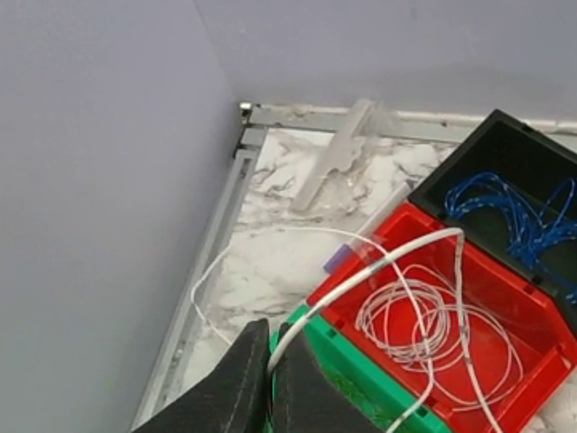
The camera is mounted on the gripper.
Of the surface at [207, 321] and the surface at [476, 241], which one is farther from the camera? Answer: the surface at [207, 321]
Of the surface at [124, 209] and the surface at [330, 340], which one is farther from the camera? Answer: the surface at [124, 209]
is the surface at [133, 332] further away than 31 inches from cam Answer: no
Tell me the distance from the viewpoint to the surface at [181, 356]. Give it in inches. A rough figure will do. Answer: 23 inches
